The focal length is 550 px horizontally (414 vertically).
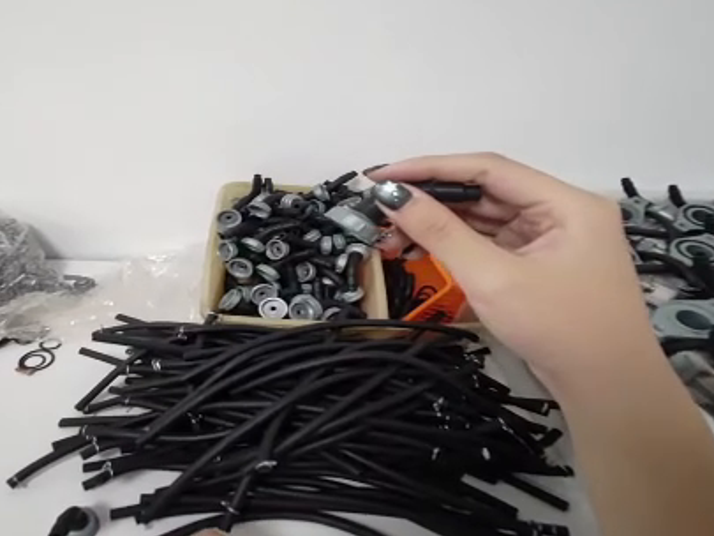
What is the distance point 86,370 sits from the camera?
45.6 cm

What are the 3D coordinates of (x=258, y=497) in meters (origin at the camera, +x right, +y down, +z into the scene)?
(-0.065, 0.184, 0.376)

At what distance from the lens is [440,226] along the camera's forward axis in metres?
0.20

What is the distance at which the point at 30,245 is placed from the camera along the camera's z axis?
53.4cm

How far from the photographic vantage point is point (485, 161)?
0.20 metres

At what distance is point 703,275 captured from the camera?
1.458 feet

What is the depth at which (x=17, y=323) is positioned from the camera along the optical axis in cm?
48.6

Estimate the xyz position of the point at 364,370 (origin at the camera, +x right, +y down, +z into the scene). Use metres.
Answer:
(0.002, 0.086, 0.390)

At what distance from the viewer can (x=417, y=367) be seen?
1.331 ft

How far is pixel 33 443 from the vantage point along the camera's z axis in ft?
1.25

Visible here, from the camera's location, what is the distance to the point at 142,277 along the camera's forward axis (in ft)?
1.67
